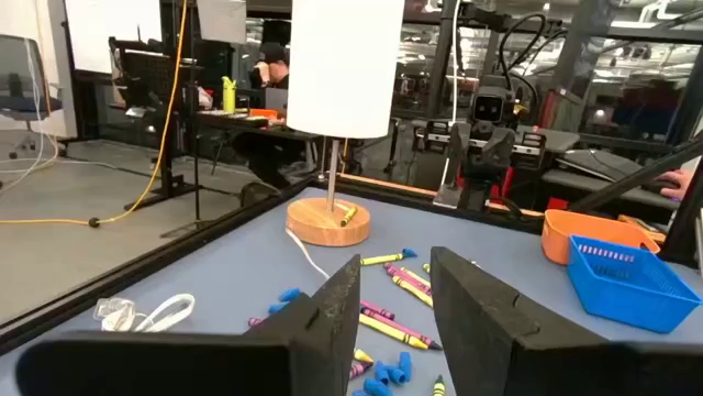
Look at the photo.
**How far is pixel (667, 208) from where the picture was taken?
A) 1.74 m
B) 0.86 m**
B

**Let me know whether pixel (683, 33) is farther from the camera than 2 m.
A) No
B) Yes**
B

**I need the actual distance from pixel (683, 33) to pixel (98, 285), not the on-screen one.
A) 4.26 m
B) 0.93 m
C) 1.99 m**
A

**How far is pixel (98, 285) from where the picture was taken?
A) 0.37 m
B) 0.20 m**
A

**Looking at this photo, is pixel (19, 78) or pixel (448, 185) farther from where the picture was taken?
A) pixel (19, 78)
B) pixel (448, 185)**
A

